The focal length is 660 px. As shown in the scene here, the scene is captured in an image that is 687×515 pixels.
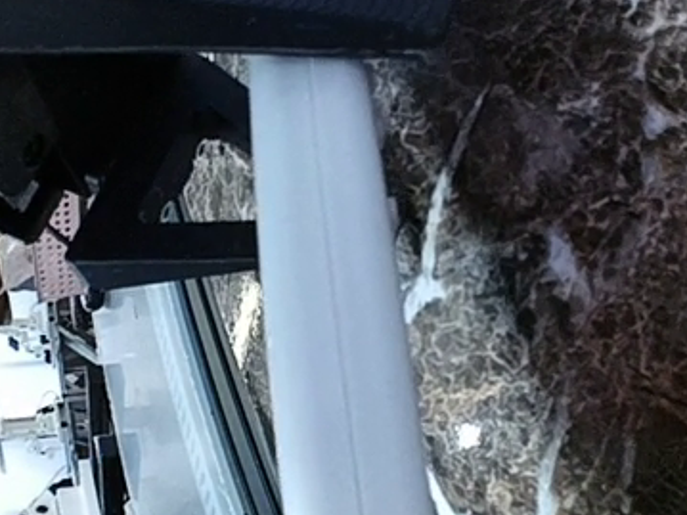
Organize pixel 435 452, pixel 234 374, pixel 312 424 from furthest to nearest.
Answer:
pixel 234 374
pixel 435 452
pixel 312 424

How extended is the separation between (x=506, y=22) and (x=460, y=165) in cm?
3.1

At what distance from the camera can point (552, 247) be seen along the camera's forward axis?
0.363ft

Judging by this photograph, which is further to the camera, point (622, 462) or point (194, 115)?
point (194, 115)

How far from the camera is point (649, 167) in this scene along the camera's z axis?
0.296ft

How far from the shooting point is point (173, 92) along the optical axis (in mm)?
174

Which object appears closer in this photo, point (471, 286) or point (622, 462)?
point (622, 462)

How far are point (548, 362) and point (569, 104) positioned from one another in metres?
0.046

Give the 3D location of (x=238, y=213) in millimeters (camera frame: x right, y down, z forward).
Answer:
(-43, -18, 267)

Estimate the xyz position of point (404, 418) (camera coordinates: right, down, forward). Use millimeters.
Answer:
(6, 17, 69)

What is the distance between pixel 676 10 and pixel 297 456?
3.12 inches

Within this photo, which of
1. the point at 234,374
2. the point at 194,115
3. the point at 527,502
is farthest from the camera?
the point at 234,374

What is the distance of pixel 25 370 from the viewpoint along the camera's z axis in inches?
146.28

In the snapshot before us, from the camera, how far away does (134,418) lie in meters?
0.580

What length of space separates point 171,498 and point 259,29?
445 mm

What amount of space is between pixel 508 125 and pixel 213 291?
8.60 inches

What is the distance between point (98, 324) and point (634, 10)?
32.73 inches

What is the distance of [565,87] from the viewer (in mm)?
104

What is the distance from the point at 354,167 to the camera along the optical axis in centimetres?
7.8

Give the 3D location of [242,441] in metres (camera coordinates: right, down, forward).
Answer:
(-0.046, 0.084, 0.289)

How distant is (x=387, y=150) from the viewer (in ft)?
0.520

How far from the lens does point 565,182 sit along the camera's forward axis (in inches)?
4.20
